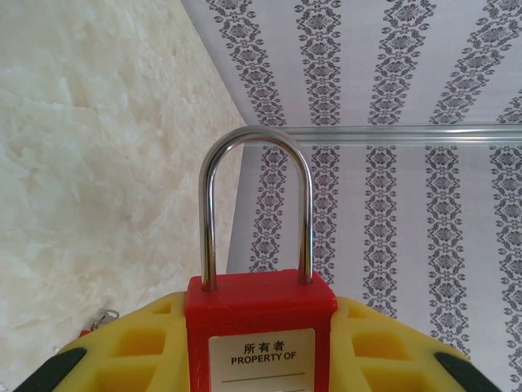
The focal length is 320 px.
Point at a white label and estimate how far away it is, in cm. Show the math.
Pixel: (272, 361)
Opposite edges: (210, 360), (314, 360)
Size in the image = 314 − 210 = 104 px
Real size ≈ 2.7 cm
Depth = focal length × real size ÷ size in the image = 320 × 2.7 ÷ 104 = 8.3 cm
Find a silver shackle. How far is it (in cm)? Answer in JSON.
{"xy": [254, 132], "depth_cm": 7.9}
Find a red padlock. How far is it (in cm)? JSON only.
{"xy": [258, 328], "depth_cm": 7.9}
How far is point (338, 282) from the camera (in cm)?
73.0
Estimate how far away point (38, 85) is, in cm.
26.7
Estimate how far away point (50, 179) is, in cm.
28.2
